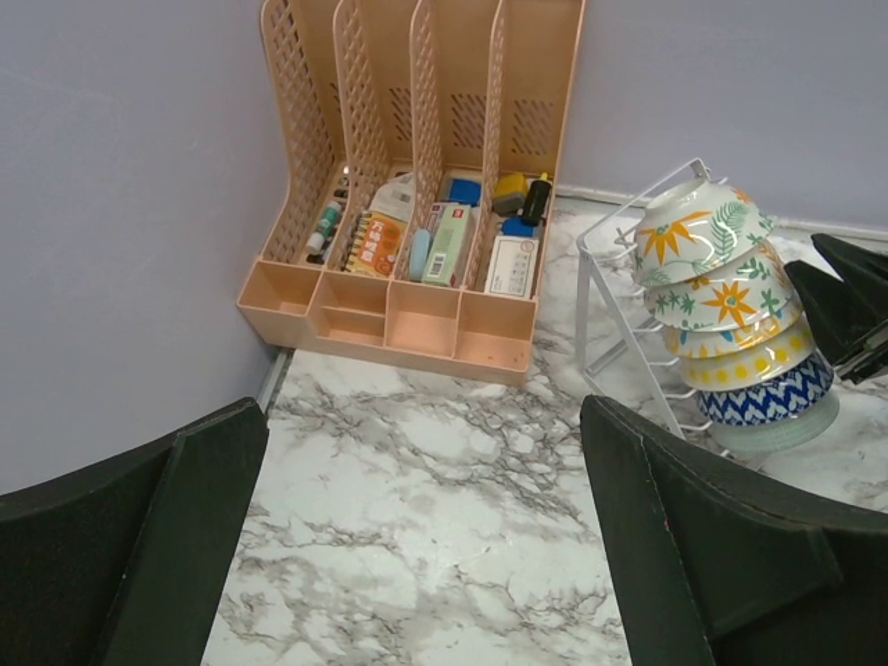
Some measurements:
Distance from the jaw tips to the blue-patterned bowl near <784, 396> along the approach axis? 16.9 centimeters
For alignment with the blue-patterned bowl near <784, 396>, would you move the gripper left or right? Right
